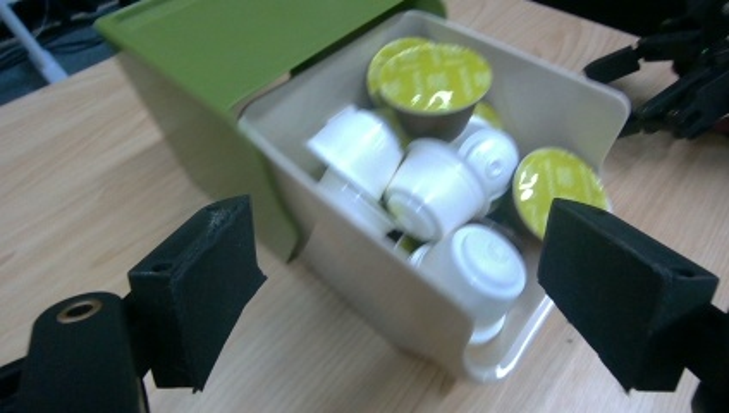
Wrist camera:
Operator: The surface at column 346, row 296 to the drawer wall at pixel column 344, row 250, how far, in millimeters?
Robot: About 72 mm.
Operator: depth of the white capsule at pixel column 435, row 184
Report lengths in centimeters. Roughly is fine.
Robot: Depth: 17 cm.
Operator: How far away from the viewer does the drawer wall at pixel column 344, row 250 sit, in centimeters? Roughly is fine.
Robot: 17 cm from the camera.
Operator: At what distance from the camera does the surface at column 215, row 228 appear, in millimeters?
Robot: Approximately 81 mm.
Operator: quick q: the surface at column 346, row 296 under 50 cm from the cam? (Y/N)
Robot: Y
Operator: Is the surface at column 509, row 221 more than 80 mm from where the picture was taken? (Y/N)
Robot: Y
